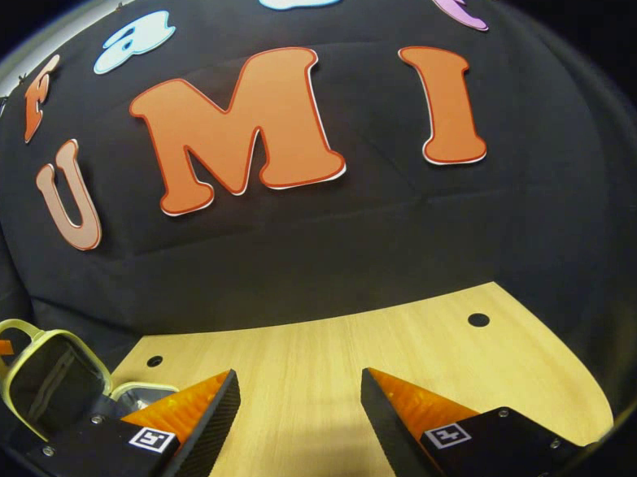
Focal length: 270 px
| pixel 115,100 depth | 338 millimetres |
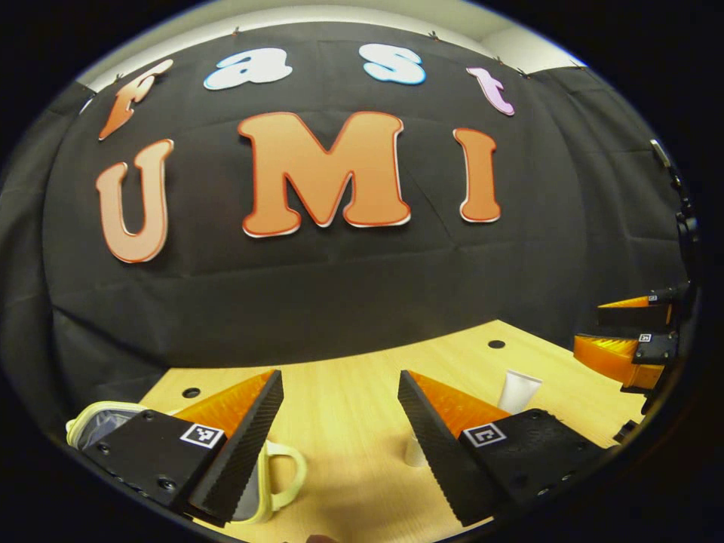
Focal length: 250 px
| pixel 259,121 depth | 412 millimetres |
